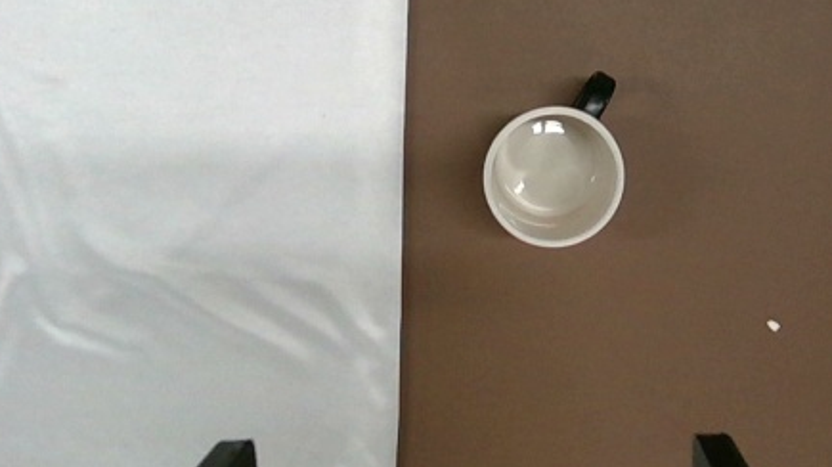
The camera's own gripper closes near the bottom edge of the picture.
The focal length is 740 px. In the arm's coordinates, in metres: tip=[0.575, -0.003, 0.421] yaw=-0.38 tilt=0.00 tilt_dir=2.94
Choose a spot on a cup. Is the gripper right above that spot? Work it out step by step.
Cup: pixel (553, 165)
Spot straight below the gripper: (509, 193)
Error right in the image ≈ 0.035 m
Error up in the image ≈ 0.021 m
Image right, in the arm's axes = (cos(yaw), sin(yaw)) = (cos(-0.38), sin(-0.38)) = (0.929, -0.371)
Image up, in the arm's axes = (-sin(yaw), cos(yaw)) = (0.371, 0.929)
Move = error right × image right + error up × image up = 0.035 × (0.929, -0.371) + 0.021 × (0.371, 0.929) = (0.040, 0.007) m
Target = tip + move = (0.575, -0.003) + (0.040, 0.007) = (0.615, 0.004) m
Distance to move = √(0.040² + 0.007²) = 0.041 m
Lined up (within 0.02 m)? 0.041 ≥ 0.02, so no
